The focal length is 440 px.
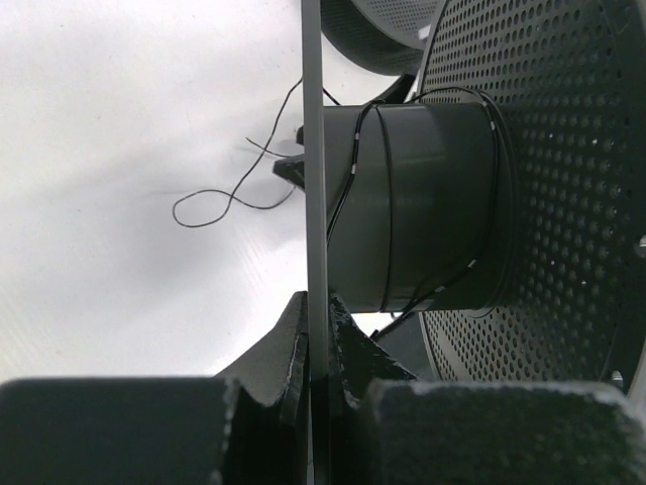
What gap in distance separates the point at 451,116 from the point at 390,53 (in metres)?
0.405

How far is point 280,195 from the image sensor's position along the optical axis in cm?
44.7

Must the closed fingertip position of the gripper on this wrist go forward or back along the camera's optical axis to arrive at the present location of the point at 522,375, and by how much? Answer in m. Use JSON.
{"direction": "back", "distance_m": 0.026}

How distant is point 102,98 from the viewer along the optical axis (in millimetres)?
384

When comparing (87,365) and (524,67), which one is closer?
(524,67)

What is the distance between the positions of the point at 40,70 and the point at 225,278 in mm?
234

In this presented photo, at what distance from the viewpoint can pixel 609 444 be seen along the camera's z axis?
0.030m

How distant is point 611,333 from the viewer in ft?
0.308

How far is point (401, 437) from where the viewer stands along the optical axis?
31 mm

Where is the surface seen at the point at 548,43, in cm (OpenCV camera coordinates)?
(6.0, -5.2, 11.5)

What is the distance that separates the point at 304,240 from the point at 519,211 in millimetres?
333

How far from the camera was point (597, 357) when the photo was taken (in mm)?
97

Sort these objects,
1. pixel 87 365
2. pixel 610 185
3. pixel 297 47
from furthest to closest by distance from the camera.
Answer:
pixel 297 47, pixel 87 365, pixel 610 185

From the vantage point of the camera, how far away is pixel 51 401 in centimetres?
3.2

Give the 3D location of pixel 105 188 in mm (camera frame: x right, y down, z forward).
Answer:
(-187, -46, 377)

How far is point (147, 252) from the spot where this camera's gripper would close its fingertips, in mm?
282

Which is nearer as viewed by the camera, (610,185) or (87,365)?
(610,185)

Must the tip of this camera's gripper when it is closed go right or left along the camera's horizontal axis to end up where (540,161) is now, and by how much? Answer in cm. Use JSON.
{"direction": "right", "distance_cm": 5.9}

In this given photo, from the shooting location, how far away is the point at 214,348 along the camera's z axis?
0.401m

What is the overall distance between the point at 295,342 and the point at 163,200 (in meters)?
0.336

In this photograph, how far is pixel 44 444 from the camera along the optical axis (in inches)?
1.19

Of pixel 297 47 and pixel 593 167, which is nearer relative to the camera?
pixel 593 167

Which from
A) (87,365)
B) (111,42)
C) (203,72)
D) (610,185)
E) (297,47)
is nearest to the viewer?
(610,185)

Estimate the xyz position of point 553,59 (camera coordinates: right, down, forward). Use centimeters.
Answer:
(6.1, -4.8, 11.4)

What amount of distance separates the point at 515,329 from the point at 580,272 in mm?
32

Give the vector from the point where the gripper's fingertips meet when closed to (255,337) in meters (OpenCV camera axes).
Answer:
(-0.064, 0.071, 0.270)

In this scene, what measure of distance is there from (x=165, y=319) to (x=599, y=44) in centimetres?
36.8
